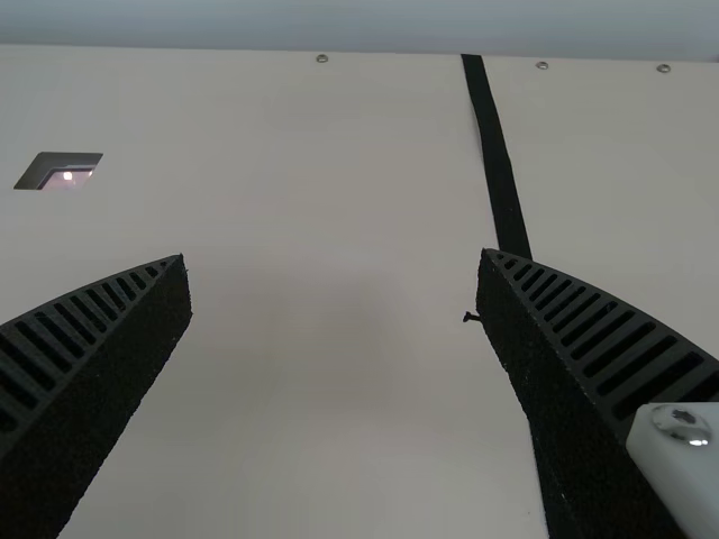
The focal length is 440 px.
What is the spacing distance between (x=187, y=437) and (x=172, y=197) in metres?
0.207

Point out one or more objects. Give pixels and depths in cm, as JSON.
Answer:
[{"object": "strip", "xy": [501, 167], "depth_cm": 40.1}]

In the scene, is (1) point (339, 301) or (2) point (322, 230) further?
(2) point (322, 230)

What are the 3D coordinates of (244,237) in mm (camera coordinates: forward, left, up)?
(349, 92, 25)

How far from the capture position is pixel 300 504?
237 millimetres

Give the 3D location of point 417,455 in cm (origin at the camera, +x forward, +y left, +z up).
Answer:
(25.3, -3.3, -10.7)

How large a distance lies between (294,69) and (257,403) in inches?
15.12

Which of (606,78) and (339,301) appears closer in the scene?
(339,301)

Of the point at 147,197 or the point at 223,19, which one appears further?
the point at 223,19

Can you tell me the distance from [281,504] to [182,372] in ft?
0.341

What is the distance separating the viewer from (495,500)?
0.240 m

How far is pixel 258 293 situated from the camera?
0.318 metres

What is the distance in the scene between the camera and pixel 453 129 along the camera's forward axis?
43.4 cm

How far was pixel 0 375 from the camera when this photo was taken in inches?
2.83

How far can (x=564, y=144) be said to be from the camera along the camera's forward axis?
16.66 inches

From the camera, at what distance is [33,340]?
0.081m

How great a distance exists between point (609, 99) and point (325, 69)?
31.2cm

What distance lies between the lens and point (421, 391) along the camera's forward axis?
0.276 metres
